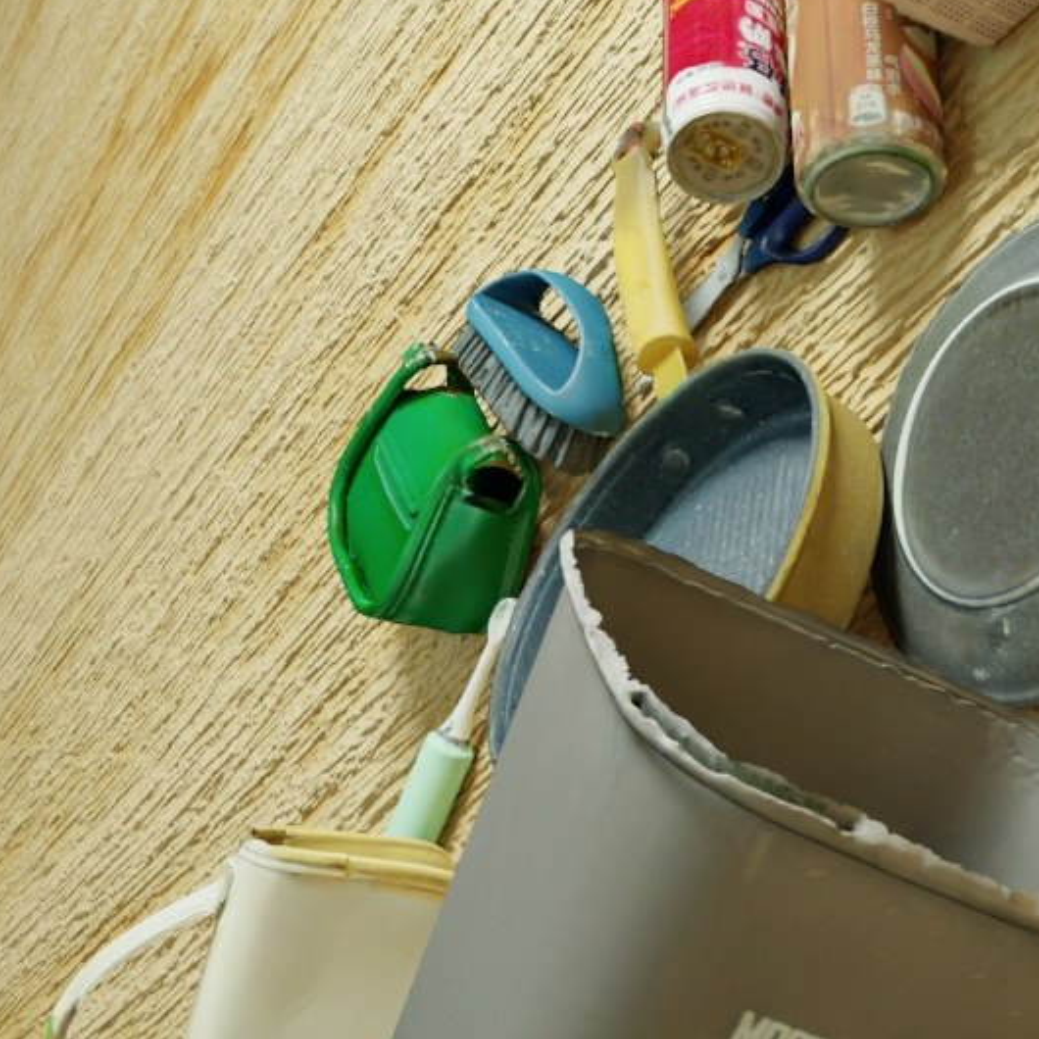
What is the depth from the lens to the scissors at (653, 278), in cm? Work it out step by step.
Edges: (637, 121), (674, 388)
Real span across the view ≈ 11.8 cm
Span in the image = √((674 − 637)² + (388 − 121)²) = 270 px
Focal length ≈ 1800 px
Depth = focal length × real span / span in the image = 1800 × 11.8 / 270 = 78.7 cm
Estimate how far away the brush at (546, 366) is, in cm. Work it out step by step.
Edges: (483, 286), (599, 461)
Real span across the view ≈ 10.0 cm
Span in the image = √((599 − 483)² + (461 − 286)²) = 210 px
Depth = focal length × real span / span in the image = 1800 × 10.0 / 210 = 85.7 cm
